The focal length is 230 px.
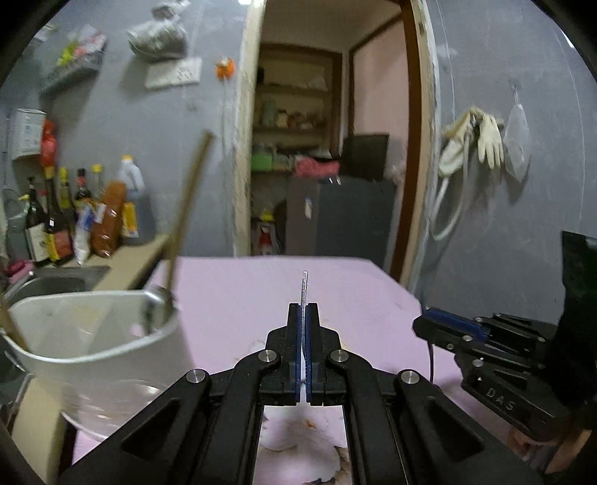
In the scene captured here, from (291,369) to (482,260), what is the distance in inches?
35.55

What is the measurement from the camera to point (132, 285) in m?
0.35

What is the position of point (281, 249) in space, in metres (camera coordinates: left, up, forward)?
(0.139, 0.018, 1.741)

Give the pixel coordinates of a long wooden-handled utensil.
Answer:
[187, 209]

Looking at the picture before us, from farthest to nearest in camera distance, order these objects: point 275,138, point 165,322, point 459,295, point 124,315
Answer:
point 275,138, point 459,295, point 124,315, point 165,322

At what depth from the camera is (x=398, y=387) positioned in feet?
0.20

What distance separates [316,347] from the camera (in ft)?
0.28

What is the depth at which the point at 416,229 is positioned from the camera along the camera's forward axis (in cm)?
86.9

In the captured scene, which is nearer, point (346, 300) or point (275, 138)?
point (346, 300)

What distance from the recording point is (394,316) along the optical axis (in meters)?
0.32

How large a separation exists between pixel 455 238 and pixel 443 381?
2.609ft

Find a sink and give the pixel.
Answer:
[49, 284]

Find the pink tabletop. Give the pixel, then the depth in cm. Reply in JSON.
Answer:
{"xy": [243, 291], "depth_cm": 36.2}

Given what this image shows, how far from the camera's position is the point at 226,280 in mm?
386

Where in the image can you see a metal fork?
(304,287)

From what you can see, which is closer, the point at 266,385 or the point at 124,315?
the point at 266,385

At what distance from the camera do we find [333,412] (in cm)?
17.7

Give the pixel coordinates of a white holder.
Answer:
(112, 358)

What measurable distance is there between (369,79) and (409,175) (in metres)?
1.00

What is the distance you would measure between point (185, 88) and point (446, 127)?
96.0 centimetres

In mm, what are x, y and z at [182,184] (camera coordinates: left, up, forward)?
(341, 197, 583)

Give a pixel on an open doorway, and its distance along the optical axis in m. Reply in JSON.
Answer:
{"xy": [328, 149], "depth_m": 1.855}

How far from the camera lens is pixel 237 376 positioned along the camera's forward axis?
2.61 inches
